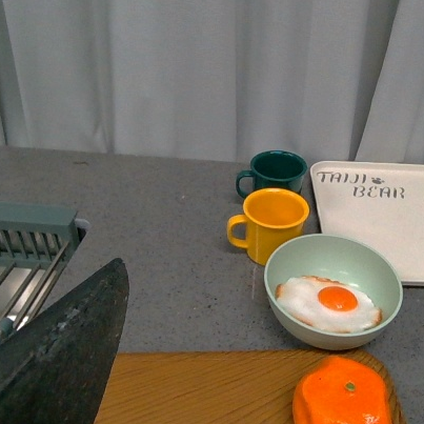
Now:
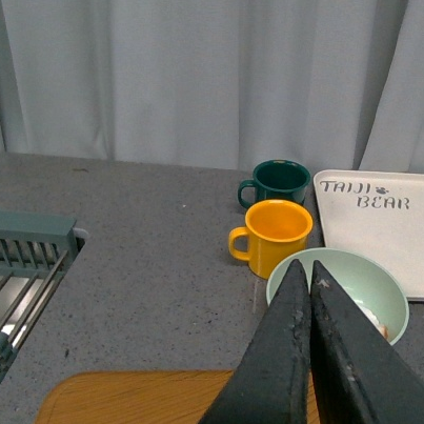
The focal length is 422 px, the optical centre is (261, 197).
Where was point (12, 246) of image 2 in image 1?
[14, 237]
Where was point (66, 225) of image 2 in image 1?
[68, 216]
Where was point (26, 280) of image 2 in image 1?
[29, 270]
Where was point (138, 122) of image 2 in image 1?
[137, 115]
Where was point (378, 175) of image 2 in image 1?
[373, 165]
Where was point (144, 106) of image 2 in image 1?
[143, 100]
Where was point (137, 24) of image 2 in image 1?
[135, 18]
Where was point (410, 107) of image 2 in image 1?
[405, 98]
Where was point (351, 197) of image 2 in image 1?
[348, 187]
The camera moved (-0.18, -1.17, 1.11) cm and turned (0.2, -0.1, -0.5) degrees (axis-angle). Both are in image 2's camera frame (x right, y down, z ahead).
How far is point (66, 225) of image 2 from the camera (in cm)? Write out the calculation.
Same point in image 1: (68, 216)
Lens distortion: small
Without the rotation = (68, 216) rotated by (-0.2, 0.1, 0.5) degrees = (69, 216)
Shift in y = 216 - 225 = -9 px, too small to triangulate
Depth: about 54.4 cm
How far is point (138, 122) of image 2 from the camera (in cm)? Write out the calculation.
Same point in image 1: (137, 115)
Lens distortion: small
Without the rotation = (137, 115) rotated by (-0.2, 0.1, 0.5) degrees = (139, 115)
Shift in y = 115 - 122 = -7 px, too small to triangulate
Depth: about 65.1 cm
